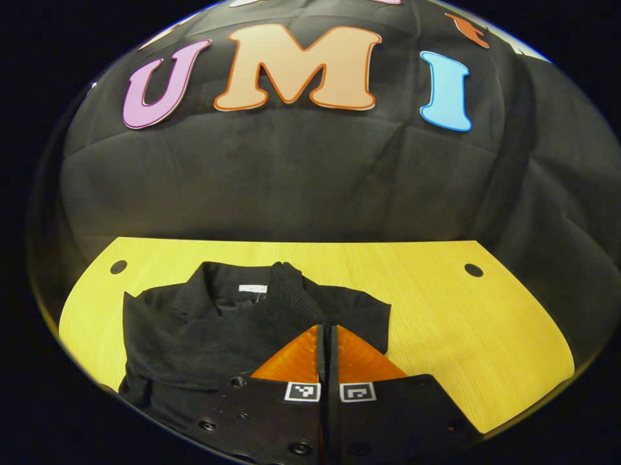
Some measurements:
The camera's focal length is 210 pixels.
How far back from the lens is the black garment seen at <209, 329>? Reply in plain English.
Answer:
Maybe 23.7 centimetres.
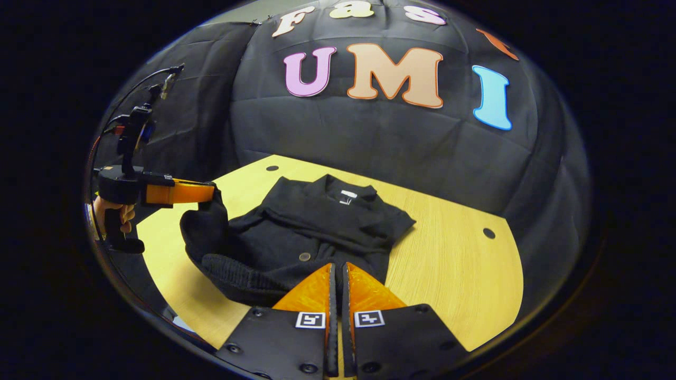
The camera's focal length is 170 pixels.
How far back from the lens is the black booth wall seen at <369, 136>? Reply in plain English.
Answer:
Maybe 62.2 centimetres.
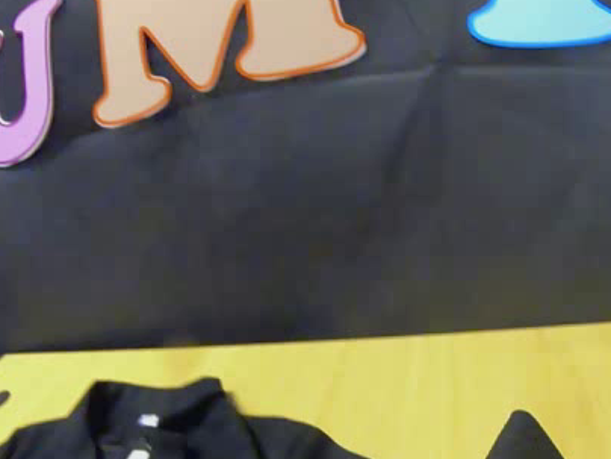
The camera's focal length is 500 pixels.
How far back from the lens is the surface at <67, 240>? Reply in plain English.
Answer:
Maybe 71.0 centimetres.
